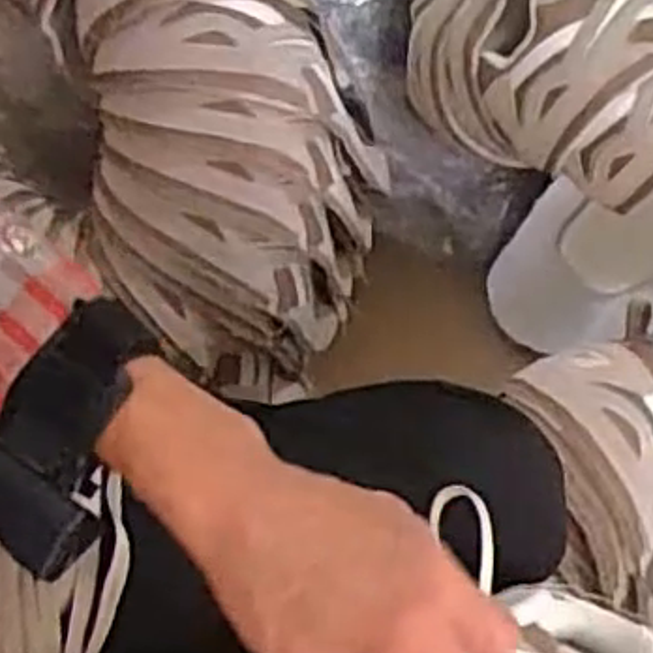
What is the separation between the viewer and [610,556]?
598 millimetres

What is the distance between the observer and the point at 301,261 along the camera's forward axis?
2.382 feet

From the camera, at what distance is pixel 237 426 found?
0.402 m

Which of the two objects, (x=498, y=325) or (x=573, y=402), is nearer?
(x=573, y=402)

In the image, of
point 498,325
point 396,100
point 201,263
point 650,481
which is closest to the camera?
point 650,481

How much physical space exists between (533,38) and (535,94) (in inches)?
1.46

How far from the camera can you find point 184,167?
677mm

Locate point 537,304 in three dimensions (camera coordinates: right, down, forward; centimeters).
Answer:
(17.3, -1.8, 92.4)

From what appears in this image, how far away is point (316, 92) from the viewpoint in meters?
0.683

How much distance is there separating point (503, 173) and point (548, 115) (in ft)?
0.544

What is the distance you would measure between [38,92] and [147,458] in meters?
0.629

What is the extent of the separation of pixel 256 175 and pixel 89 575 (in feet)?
0.940

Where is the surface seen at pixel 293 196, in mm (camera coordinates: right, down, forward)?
(-21, -82, 695)

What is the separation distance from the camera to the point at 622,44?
0.688 metres

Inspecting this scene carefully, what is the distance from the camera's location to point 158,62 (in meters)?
0.656

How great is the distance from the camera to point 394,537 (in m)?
0.387

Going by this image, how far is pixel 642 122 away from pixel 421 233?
23.3 centimetres

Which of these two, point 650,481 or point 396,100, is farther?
point 396,100

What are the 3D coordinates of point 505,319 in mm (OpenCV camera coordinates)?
(149, -6, 939)

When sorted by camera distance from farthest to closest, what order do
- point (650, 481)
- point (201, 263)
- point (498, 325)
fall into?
point (498, 325) > point (201, 263) > point (650, 481)

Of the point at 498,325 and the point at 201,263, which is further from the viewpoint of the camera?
the point at 498,325

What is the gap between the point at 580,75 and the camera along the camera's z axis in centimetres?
69.5

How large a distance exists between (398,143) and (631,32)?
226mm
